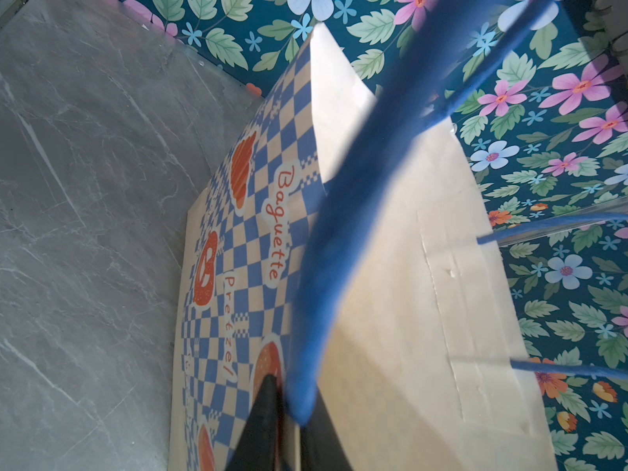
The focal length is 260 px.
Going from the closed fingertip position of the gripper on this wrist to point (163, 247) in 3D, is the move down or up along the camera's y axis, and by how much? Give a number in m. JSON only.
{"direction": "up", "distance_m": 0.037}

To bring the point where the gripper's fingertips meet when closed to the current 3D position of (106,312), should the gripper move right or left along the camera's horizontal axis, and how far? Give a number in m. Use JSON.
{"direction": "left", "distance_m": 0.214}

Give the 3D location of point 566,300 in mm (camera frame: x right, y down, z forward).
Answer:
(690, 166, 777)

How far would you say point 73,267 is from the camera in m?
0.26

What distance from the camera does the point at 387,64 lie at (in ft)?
1.50

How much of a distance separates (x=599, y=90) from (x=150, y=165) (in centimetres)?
72.7

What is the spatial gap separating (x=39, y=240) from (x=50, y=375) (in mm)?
125

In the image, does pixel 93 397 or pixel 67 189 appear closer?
pixel 93 397

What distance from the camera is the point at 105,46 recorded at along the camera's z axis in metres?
0.34

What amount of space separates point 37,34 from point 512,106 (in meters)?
0.74

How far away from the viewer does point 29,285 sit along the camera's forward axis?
23.4cm

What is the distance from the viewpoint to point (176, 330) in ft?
0.96

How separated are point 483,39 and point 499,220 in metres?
0.58

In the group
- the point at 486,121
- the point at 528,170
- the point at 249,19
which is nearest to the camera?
the point at 249,19

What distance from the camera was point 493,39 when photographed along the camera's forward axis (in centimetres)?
42.4

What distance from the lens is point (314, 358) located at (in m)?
0.07

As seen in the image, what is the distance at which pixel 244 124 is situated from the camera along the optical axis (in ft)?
1.49

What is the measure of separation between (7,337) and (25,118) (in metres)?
0.22

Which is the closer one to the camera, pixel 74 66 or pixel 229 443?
pixel 229 443

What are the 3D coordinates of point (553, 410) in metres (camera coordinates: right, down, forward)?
(0.613, 0.421, 0.725)

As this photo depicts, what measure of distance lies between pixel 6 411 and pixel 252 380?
0.914 ft

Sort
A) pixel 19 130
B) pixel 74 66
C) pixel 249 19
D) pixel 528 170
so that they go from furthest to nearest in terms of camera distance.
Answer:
pixel 528 170 > pixel 249 19 > pixel 74 66 > pixel 19 130

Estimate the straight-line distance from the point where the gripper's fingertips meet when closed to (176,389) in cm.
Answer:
24.5

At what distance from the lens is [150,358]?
27.7 centimetres

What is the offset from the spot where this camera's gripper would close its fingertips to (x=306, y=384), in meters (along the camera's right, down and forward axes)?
(0.006, -0.013, -0.021)

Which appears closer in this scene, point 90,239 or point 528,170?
point 90,239

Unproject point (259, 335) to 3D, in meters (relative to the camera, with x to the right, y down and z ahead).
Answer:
(-0.021, 0.035, 0.097)
